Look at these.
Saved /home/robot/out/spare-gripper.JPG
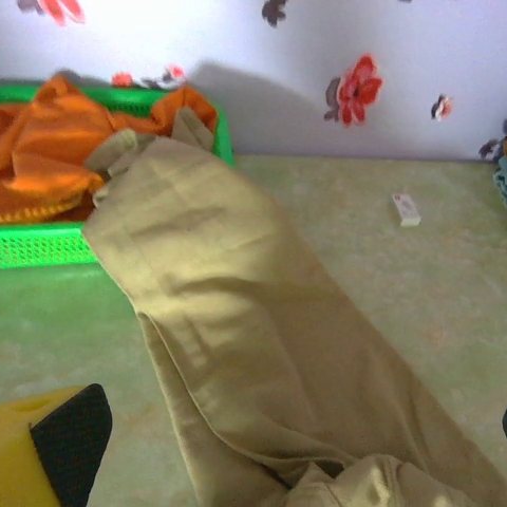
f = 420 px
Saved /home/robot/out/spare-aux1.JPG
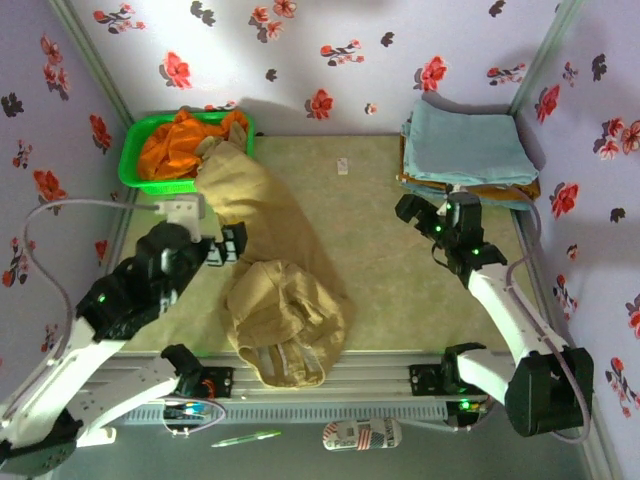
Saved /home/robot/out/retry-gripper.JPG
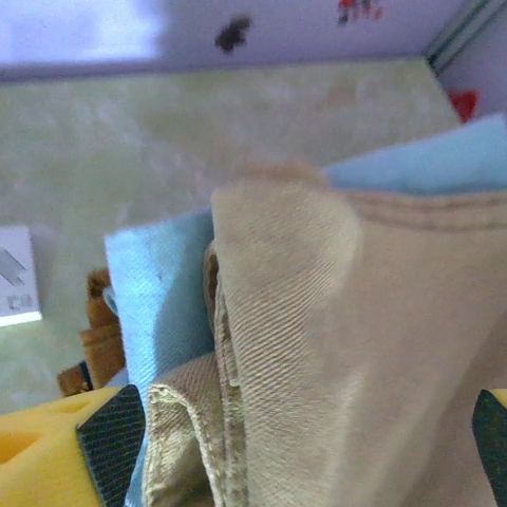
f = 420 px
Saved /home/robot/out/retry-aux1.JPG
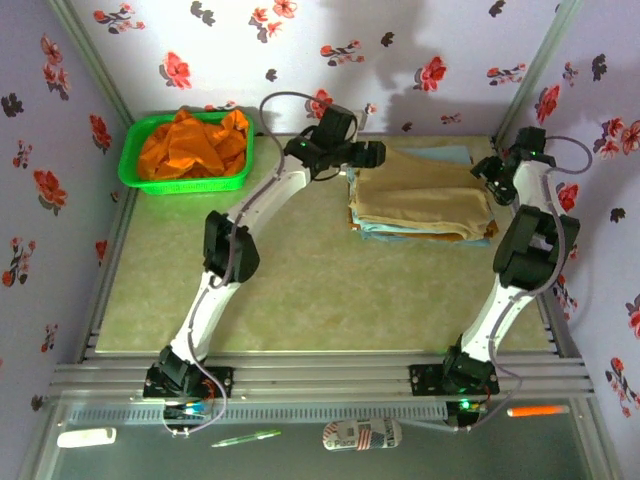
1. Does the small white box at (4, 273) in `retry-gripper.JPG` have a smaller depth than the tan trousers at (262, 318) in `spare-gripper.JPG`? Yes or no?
yes
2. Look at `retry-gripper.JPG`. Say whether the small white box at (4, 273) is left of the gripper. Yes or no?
yes
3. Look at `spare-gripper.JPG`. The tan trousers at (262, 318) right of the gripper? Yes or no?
no
